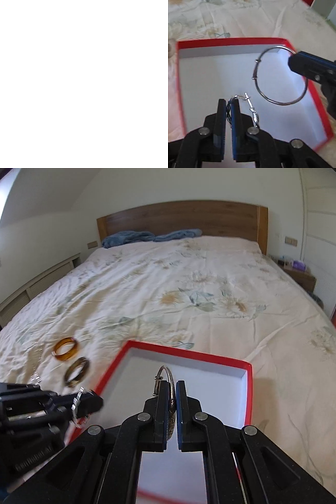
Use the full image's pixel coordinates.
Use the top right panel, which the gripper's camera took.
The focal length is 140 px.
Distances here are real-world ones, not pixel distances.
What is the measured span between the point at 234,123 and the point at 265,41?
0.638ft

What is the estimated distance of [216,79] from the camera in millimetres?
216

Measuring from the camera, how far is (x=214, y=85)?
21.0 centimetres

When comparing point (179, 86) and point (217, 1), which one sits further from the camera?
point (217, 1)

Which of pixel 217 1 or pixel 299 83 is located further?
pixel 217 1

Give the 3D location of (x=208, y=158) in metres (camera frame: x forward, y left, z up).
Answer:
(0.069, 0.022, -0.043)

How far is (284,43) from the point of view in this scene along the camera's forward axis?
271 mm

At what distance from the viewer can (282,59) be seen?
0.28m

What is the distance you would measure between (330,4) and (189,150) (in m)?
1.89

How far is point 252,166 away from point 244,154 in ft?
0.41

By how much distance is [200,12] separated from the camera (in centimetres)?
28.8

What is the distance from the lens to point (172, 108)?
0.18 m

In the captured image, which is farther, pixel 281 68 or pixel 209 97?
pixel 281 68

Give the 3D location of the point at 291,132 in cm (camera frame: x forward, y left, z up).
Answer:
(21.4, -6.5, -7.8)

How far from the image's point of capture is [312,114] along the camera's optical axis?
23.3cm

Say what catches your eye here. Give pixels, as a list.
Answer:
- thin silver chain [254,113]

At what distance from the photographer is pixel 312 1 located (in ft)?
4.13

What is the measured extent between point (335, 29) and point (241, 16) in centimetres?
161.7
